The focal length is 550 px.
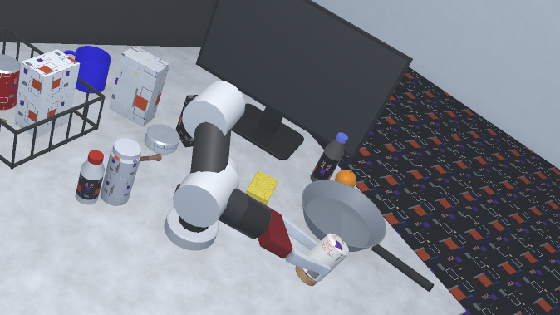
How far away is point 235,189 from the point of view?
100.7cm

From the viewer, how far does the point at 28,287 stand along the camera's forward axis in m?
0.976

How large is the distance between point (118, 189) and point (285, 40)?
24.07 inches

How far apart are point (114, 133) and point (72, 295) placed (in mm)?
496

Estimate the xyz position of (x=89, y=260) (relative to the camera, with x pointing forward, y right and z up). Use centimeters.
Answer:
(106.6, -36.9, -20.0)

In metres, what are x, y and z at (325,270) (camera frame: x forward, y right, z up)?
(1.108, 0.092, -0.230)

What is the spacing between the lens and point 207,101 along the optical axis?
984mm

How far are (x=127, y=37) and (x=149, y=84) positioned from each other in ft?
1.345

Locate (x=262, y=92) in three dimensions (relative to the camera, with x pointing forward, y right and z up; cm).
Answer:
(157.8, -4.9, 18.5)

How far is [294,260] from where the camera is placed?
41.29 inches

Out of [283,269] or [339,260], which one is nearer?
[339,260]

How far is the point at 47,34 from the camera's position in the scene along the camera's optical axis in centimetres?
155.4

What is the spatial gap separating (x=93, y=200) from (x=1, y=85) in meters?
0.350

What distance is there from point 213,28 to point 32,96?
0.542 metres

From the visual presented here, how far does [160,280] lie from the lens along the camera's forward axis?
109.1 centimetres

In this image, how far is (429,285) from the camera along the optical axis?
126.8 centimetres

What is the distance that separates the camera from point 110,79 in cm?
155.2

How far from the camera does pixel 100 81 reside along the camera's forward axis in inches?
57.44

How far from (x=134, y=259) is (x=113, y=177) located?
17.6 cm
